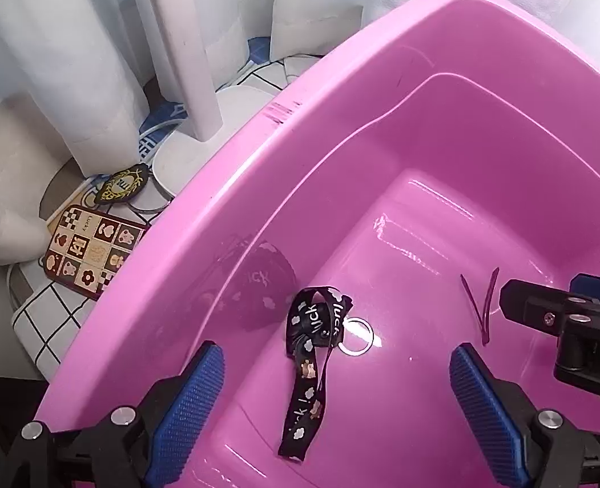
distance from the pink plastic tub at pixel (222,192) to the patterned card at pixel (91,249): 26cm.
viewer distance to the patterned card at pixel (91,249): 29cm.
excess range of point (365,444) relative to the pink plastic tub at pixel (222,192): 13cm.
distance camera to the small dark badge at pixel (120,182): 32cm.
